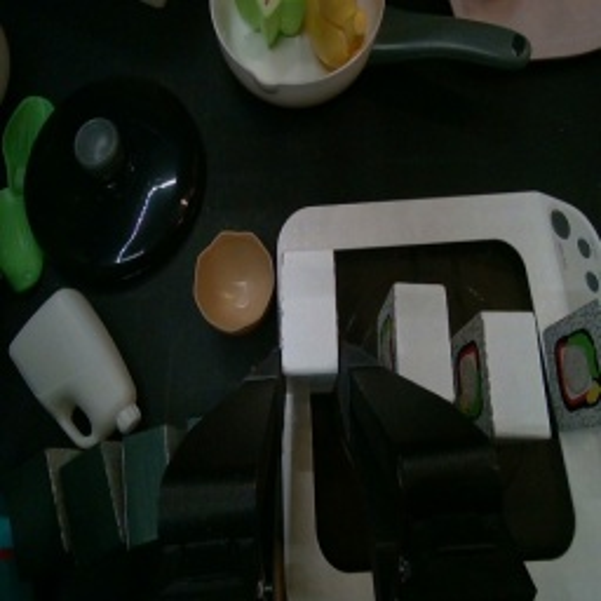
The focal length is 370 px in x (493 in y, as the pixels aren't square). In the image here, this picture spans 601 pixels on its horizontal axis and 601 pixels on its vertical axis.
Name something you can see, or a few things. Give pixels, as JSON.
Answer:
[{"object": "white tray", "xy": [529, 224]}]

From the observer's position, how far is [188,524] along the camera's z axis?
0.070 m

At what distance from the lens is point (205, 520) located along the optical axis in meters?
0.070

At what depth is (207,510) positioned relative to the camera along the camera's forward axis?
0.229ft

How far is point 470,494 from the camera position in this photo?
72 mm

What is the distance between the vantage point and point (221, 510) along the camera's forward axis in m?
0.070

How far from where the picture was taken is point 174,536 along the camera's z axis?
0.228 ft

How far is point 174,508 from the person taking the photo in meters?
0.070

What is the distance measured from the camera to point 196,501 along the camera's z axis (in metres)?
0.070
